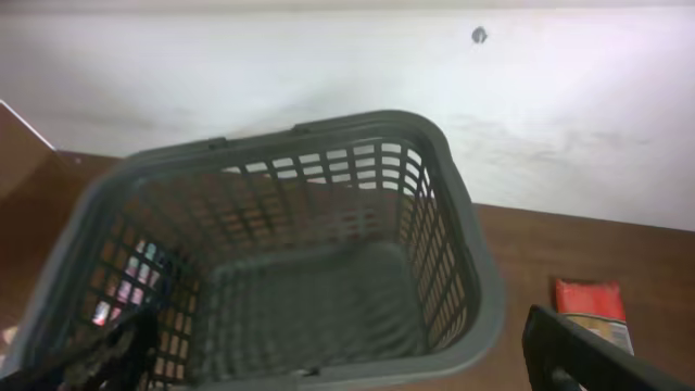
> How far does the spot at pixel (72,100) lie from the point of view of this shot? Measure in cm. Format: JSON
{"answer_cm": 75.0}
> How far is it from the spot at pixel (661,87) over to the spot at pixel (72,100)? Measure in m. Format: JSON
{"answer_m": 1.025}
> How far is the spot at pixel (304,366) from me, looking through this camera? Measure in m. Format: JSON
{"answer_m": 0.505}
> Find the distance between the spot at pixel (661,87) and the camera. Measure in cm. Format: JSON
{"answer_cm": 42.1}
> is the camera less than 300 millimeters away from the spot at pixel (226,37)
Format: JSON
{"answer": false}
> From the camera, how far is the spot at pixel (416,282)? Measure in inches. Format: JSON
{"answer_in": 21.3}
